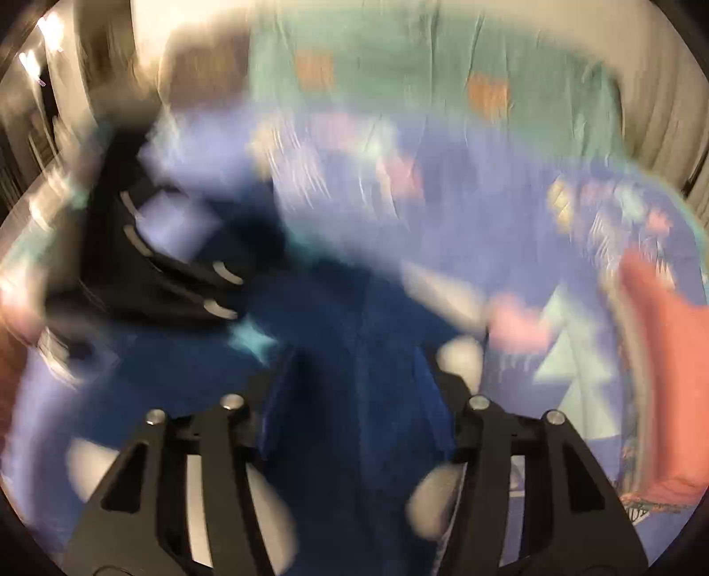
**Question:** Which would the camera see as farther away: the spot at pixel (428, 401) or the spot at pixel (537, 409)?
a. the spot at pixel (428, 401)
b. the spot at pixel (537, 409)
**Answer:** b

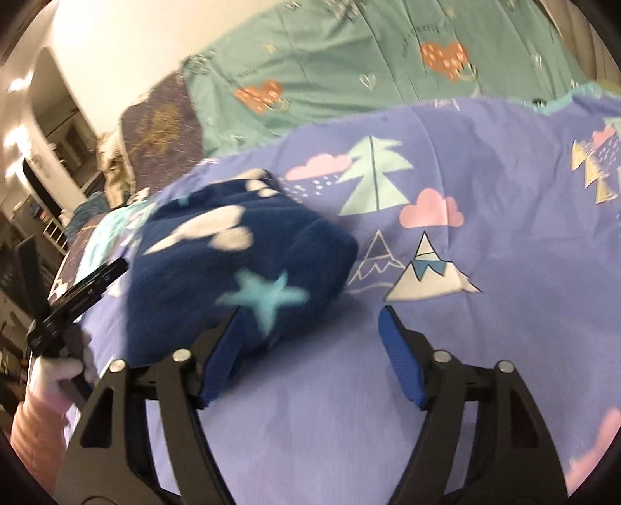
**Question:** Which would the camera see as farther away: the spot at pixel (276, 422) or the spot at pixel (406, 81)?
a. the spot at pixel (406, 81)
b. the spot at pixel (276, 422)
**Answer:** a

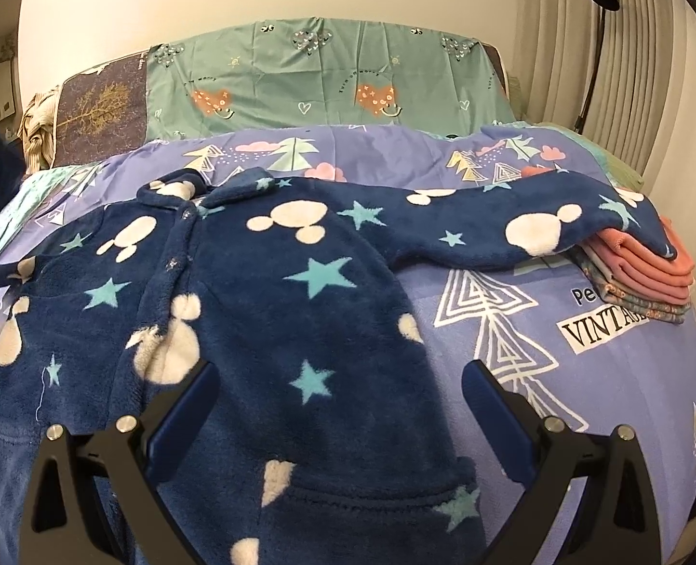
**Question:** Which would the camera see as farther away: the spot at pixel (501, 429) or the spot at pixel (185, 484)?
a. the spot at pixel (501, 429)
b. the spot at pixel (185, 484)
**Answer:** b

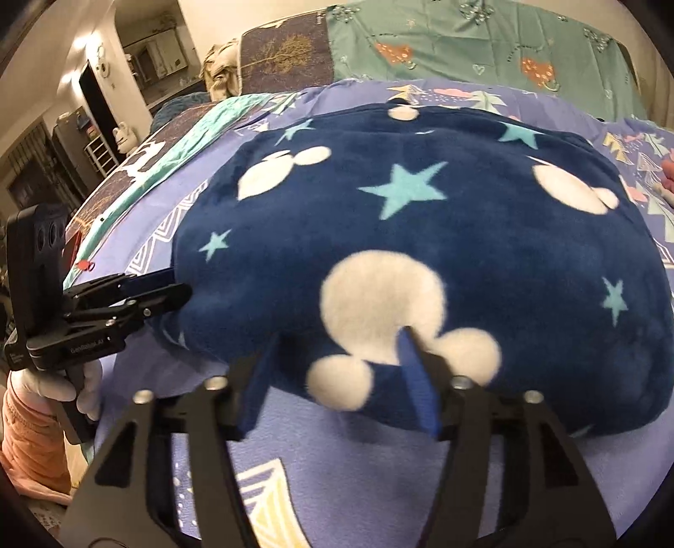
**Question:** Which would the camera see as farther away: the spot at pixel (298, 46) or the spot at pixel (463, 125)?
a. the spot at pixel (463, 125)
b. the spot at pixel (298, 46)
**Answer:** b

